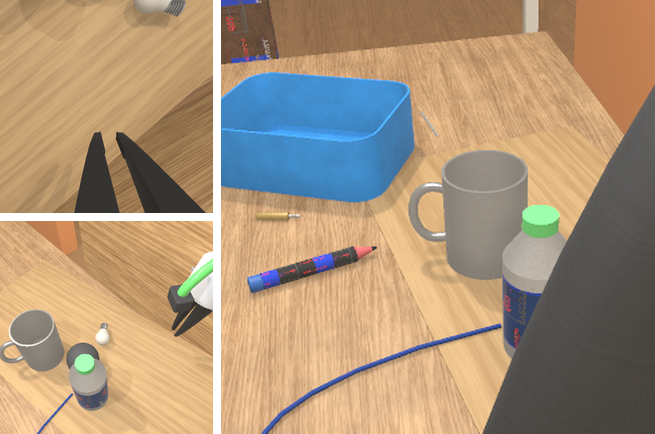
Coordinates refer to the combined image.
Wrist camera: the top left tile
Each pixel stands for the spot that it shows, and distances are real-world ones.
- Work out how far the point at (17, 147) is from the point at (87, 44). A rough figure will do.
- Roughly 138 mm.
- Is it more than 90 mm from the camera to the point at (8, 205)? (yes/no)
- Yes.
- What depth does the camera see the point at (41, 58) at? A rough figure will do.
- Roughly 187 mm.
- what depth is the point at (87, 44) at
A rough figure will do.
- Roughly 197 mm.
